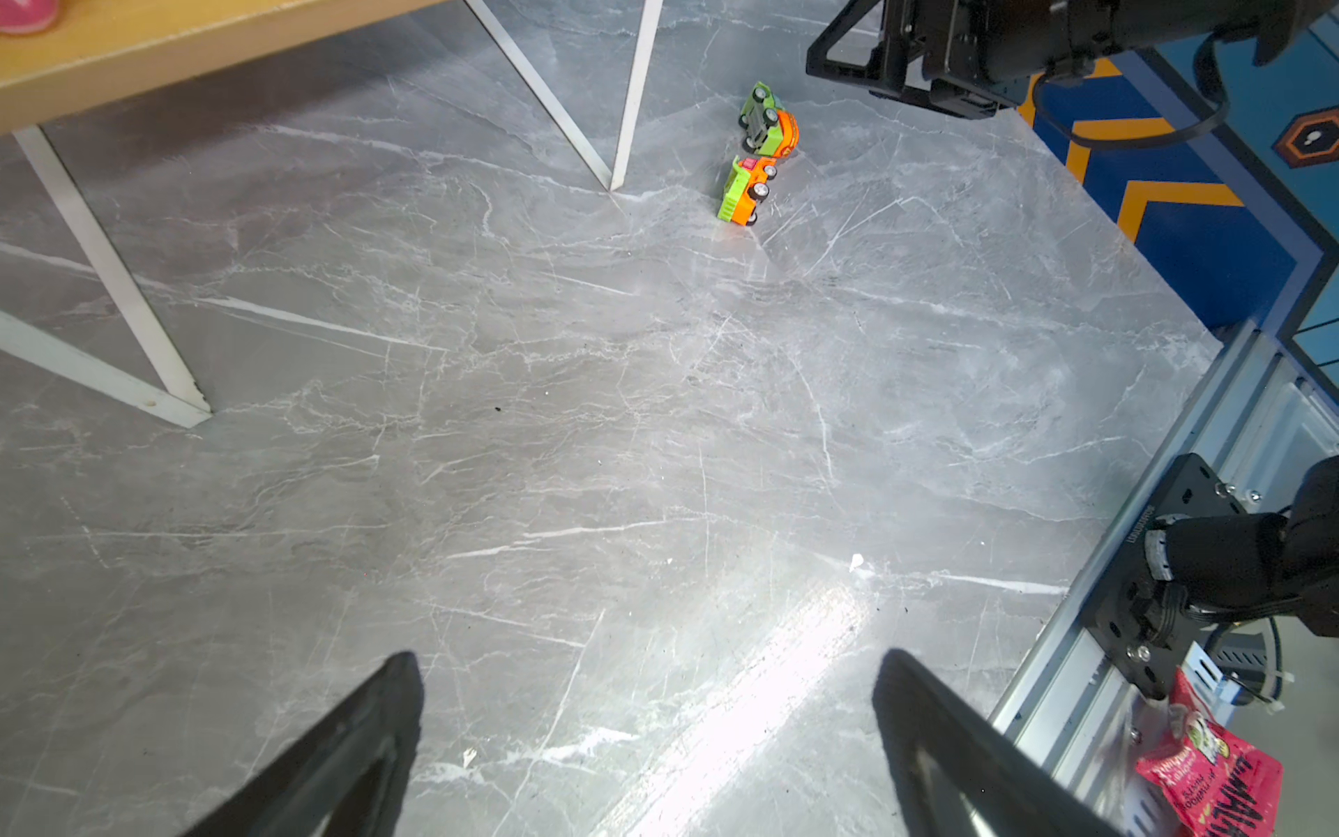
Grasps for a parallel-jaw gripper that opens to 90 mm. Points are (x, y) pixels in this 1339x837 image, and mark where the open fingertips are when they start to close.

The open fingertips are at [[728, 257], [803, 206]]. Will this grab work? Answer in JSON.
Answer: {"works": false, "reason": "slips"}

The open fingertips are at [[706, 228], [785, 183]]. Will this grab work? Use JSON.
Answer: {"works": true}

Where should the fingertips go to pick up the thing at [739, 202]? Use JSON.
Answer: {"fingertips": [[711, 186], [774, 211]]}

